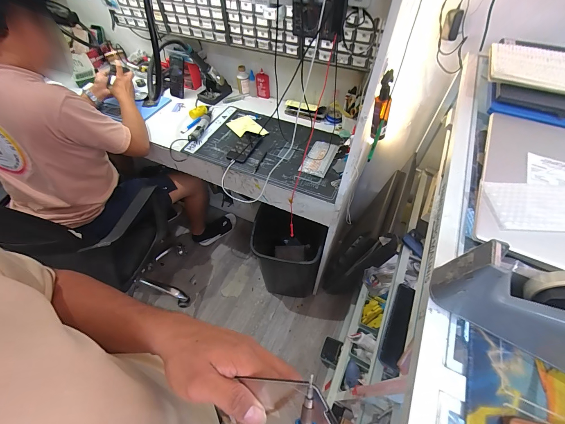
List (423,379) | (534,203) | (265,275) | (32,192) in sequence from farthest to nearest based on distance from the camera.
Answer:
1. (265,275)
2. (32,192)
3. (534,203)
4. (423,379)

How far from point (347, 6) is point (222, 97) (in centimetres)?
71.0

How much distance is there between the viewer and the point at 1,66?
61.5 centimetres

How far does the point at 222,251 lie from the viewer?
1562 mm

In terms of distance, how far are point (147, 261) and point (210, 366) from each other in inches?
38.24

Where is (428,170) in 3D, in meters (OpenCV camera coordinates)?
(0.597, -0.170, 1.065)

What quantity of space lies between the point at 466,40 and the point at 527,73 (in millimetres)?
274

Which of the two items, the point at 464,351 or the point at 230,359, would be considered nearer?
the point at 230,359

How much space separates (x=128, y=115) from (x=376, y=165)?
41.11 inches

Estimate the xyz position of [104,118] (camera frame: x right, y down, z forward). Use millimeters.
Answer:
(-524, -275, 766)

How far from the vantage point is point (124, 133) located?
804 millimetres

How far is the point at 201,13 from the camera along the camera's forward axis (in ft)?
2.790

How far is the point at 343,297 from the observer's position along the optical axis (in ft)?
4.608

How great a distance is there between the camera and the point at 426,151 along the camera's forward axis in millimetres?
1031

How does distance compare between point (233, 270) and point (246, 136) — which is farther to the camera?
point (233, 270)

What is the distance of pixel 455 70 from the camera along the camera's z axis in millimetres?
780

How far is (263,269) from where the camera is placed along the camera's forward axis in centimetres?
150.8

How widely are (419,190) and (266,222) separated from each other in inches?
31.71

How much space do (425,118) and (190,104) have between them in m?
0.931

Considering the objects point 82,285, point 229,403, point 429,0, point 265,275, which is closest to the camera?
point 229,403

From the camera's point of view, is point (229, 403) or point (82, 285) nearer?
point (229, 403)

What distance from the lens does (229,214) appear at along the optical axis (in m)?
1.672

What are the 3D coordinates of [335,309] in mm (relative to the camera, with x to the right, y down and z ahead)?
(282, 522, 1398)
